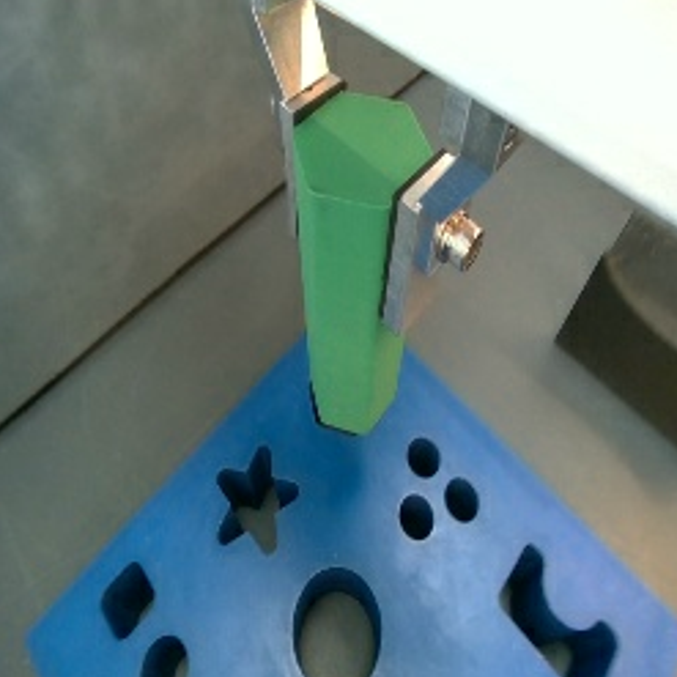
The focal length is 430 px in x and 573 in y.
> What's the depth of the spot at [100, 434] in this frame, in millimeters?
299 mm
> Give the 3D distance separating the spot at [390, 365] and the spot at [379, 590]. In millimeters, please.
92 mm
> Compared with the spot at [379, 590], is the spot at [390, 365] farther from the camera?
no
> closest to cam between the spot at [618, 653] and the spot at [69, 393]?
the spot at [618, 653]
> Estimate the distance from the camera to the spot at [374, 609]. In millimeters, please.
219 mm
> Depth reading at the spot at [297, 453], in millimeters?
242 mm
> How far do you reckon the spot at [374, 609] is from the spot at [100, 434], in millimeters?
211 mm
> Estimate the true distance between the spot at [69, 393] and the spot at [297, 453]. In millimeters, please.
192 mm
